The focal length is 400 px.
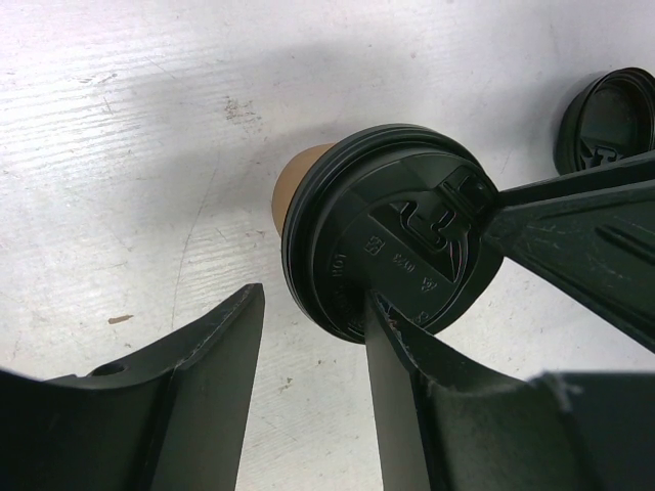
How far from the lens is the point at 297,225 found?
0.454 ft

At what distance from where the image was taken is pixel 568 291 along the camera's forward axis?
0.135 meters

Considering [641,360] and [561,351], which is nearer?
[561,351]

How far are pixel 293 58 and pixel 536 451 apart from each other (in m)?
0.215

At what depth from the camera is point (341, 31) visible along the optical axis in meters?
0.215

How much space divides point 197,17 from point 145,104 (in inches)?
1.89

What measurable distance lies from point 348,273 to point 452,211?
4.5cm

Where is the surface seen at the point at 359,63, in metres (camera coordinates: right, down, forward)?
(0.019, -0.104, 0.224)

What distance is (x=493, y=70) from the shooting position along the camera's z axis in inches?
10.04

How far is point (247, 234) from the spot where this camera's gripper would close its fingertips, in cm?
9.4

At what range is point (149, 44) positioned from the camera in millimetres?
187

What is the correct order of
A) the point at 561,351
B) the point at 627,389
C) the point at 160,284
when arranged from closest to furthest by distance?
1. the point at 627,389
2. the point at 160,284
3. the point at 561,351

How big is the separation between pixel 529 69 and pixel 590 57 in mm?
54

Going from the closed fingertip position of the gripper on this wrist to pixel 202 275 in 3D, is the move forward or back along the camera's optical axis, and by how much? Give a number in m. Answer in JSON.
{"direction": "forward", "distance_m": 0.079}

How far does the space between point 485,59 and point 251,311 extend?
0.730 feet

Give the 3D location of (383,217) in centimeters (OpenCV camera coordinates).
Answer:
(2.0, -1.1, 14.0)

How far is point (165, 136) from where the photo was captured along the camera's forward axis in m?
0.201

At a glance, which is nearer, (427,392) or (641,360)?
(427,392)

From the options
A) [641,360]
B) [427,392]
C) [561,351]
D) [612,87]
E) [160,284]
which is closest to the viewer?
[427,392]

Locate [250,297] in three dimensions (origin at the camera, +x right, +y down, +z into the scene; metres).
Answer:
(-0.024, 0.015, 0.129)

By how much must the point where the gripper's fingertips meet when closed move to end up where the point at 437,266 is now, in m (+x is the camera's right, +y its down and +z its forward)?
(0.048, -0.011, 0.005)

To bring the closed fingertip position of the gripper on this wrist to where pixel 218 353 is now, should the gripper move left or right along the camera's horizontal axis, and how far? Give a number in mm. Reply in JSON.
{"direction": "left", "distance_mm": 20}

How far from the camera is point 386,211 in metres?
0.140

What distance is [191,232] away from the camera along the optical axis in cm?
21.9

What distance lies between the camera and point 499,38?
25.0cm

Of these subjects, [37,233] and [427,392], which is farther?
[37,233]

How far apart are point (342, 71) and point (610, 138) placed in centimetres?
21.3
